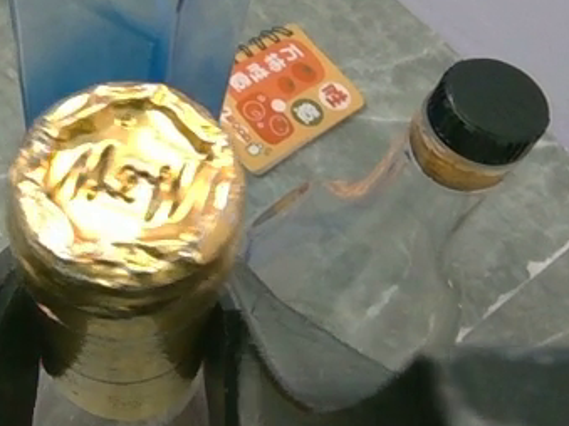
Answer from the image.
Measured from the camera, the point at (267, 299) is 113 millimetres away.
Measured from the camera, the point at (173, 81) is 207 millimetres away.
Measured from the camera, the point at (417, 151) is 210 millimetres away.
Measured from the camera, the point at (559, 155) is 534 millimetres away.
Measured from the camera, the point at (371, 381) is 81 millimetres away.
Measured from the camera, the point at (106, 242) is 92 millimetres away.
